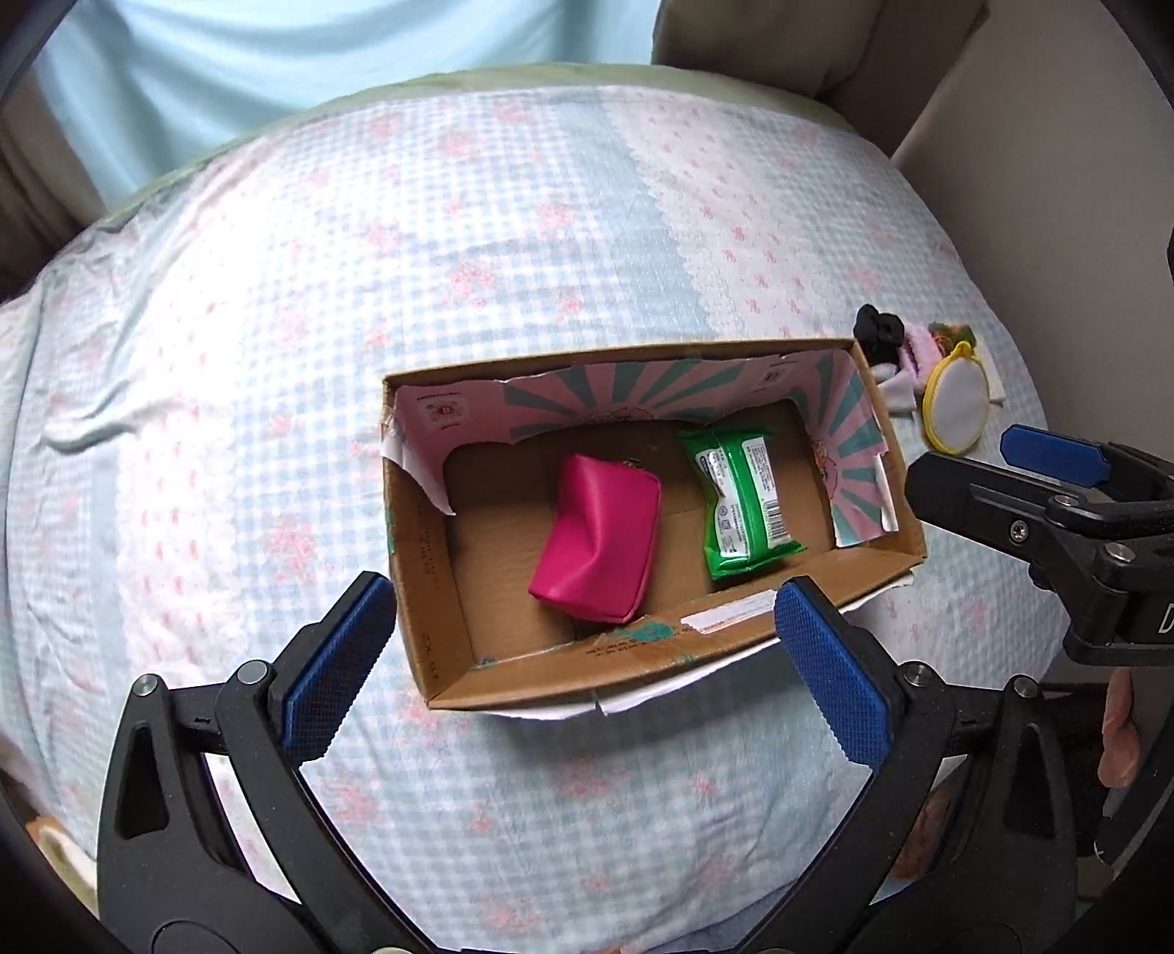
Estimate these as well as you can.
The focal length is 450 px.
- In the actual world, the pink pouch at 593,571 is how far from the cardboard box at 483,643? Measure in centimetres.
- About 9.7cm.
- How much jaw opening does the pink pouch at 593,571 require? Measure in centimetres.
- About 6.6cm.
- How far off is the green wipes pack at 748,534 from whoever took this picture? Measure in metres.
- About 0.289m.
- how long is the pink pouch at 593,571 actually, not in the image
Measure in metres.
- About 0.098m.
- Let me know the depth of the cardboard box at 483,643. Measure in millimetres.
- About 278mm.
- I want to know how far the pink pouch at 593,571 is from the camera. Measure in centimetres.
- About 25.5cm.
